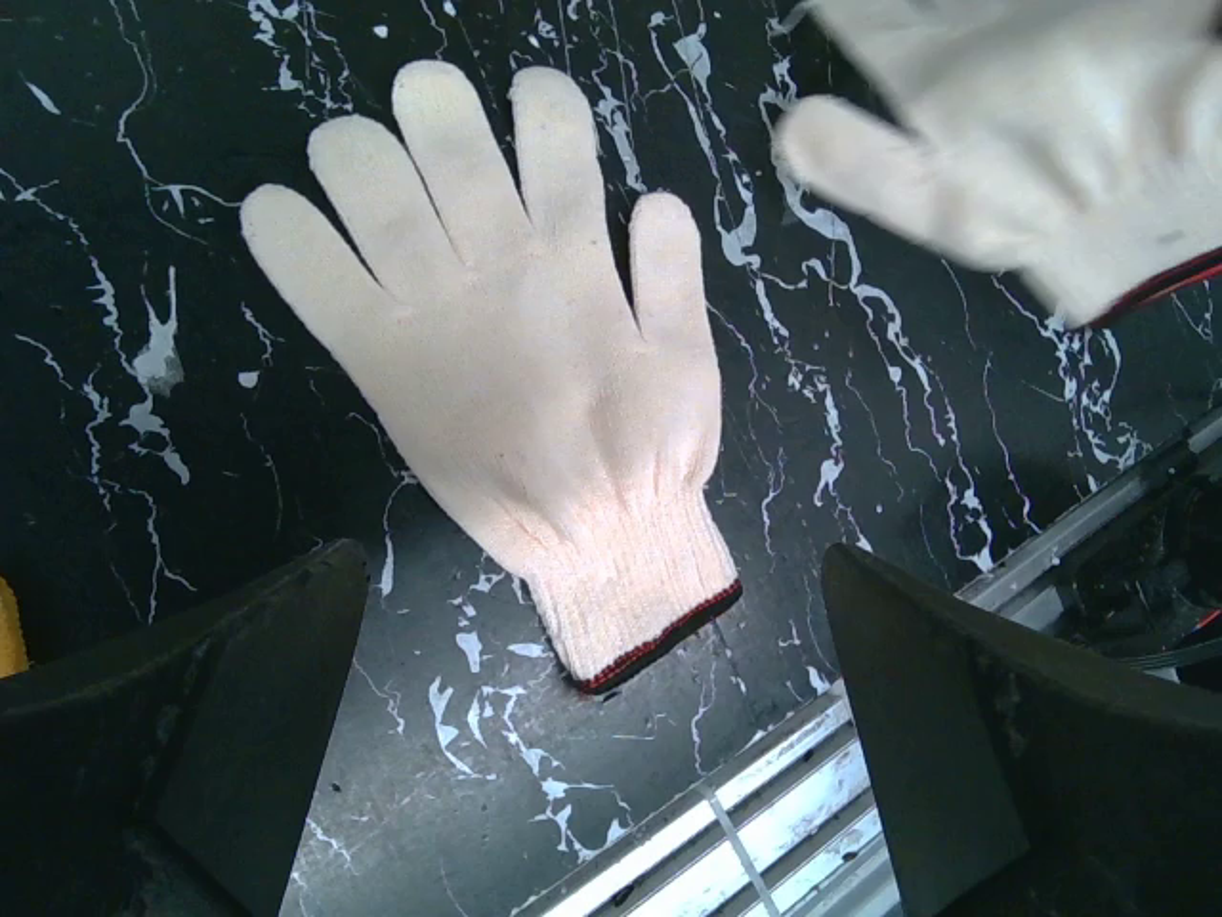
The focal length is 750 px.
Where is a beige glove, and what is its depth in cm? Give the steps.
Location: (514, 362)
Opposite edges: (405, 145), (740, 595)
Apparent size = √((740 - 405)² + (595 - 145)²) = 561 px
Physical size ≈ 19.6 cm
Depth = focal length · physical size / apparent size = 750 · 19.6 / 561 = 26.2 cm
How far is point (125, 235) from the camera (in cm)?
21.8
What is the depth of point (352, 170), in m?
0.238
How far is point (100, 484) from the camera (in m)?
0.212
